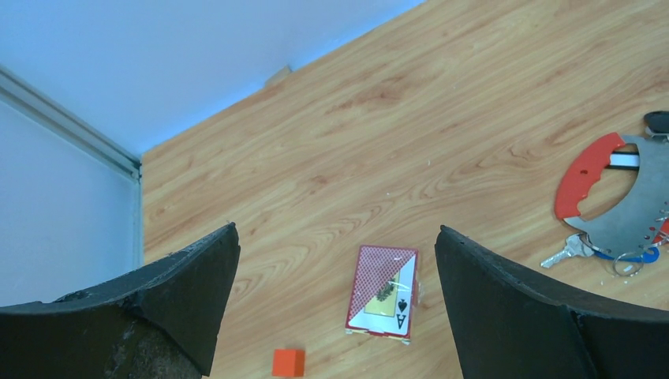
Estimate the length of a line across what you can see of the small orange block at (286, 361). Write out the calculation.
True span ≈ 3.3 cm
Edge pixels: (272, 361), (304, 363)
Apparent span = √((304 − 272)² + (363 − 361)²) = 32 px
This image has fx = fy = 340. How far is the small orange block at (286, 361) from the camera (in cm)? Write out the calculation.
Distance from the camera = focal length × true span ÷ apparent span = 340 × 3.3 ÷ 32 = 35.1 cm
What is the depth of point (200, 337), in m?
0.11
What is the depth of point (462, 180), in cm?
39.9
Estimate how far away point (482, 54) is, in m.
0.48
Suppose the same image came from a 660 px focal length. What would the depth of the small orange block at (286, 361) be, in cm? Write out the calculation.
Distance from the camera = focal length × true span ÷ apparent span = 660 × 3.3 ÷ 32 = 68.1 cm
